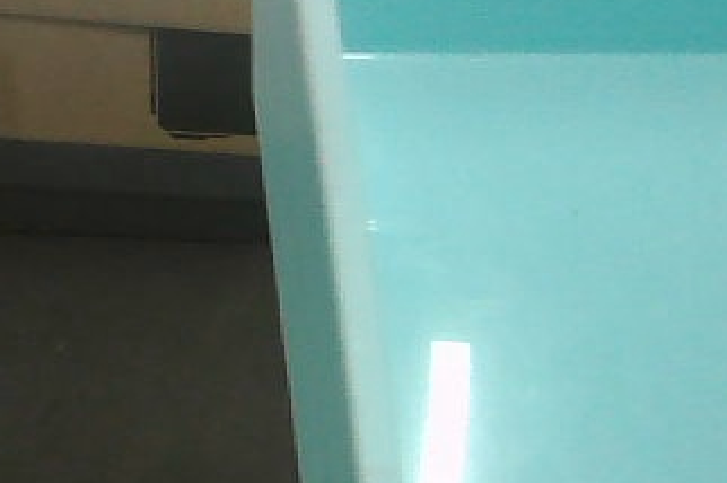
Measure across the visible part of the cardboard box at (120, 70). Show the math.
True size ≈ 7.7 cm
Edges: (115, 143), (123, 28)
Apparent size = √((123 − 115)² + (143 − 28)²) = 115 px
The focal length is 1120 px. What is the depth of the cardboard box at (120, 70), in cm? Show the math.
Depth = focal length × true size / apparent size = 1120 × 7.7 / 115 = 75.0 cm
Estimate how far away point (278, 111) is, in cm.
17.2
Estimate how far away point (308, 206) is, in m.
0.148
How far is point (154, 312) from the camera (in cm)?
82.6
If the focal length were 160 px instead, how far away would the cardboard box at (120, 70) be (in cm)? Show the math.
Depth = focal length × true size / apparent size = 160 × 7.7 / 115 = 10.7 cm
